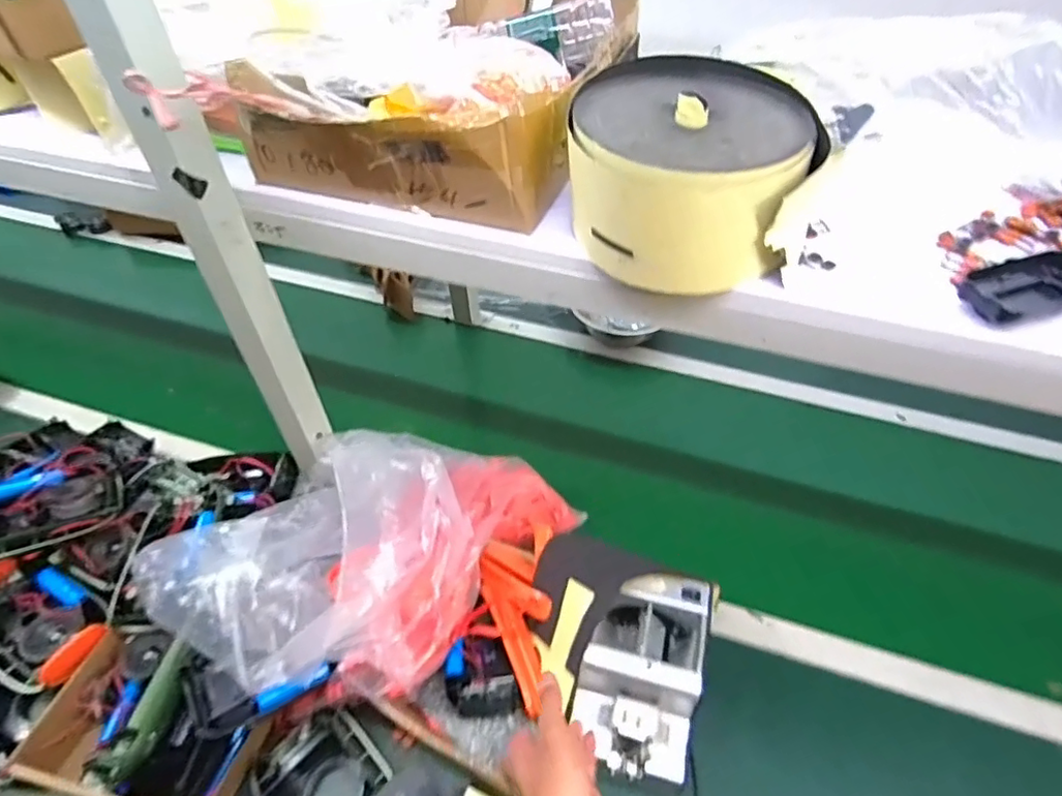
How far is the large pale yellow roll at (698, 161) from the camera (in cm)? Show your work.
Edges: (567, 148), (831, 148)
Physical span ≈ 22.2 cm
Span in pixels = 831 - 567 = 264 px
Focal length ≈ 590 px
Depth = focal length · physical span / span in pixels = 590 · 22.2 / 264 = 49.6 cm
